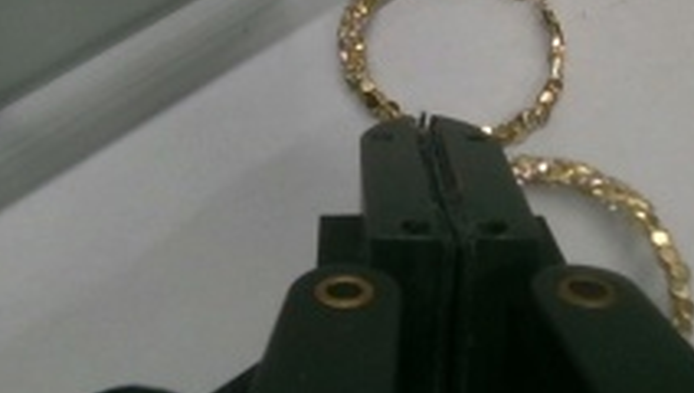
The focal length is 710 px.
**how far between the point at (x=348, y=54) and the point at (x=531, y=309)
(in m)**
around 0.071 m

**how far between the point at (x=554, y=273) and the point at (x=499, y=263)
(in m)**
around 0.006 m

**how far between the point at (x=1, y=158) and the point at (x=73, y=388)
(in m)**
around 0.041 m

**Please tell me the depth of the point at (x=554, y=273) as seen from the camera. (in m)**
around 0.074 m

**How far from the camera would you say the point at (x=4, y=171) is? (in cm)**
around 11.9 cm

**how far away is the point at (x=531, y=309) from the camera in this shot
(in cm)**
around 7.2 cm

